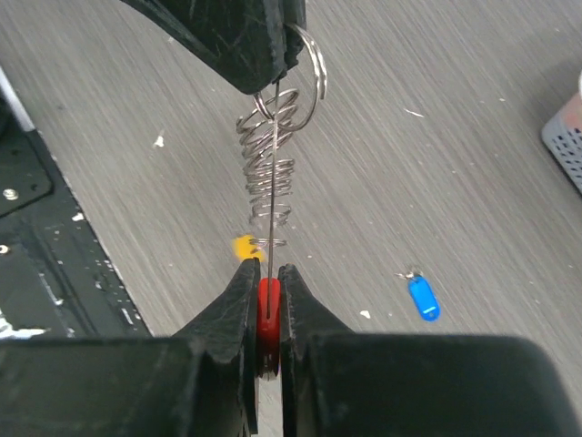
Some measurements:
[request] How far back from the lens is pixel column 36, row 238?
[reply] Along the camera's viewing axis, pixel column 36, row 238 is 36.4 cm out.
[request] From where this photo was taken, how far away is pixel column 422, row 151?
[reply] Measured from the camera, pixel column 422, row 151 is 46.2 cm away.
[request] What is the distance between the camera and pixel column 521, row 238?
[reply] The distance from the camera to pixel column 521, row 238 is 46.3 cm.
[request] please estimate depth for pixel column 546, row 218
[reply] Pixel column 546, row 218 lies at roughly 47.5 cm from the camera.
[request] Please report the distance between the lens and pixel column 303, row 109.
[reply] The range from the camera to pixel column 303, row 109 is 44.3 cm.
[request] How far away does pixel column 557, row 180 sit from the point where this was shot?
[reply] The range from the camera to pixel column 557, row 180 is 48.8 cm.
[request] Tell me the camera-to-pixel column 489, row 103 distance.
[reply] Looking through the camera, pixel column 489, row 103 is about 49.3 cm away.
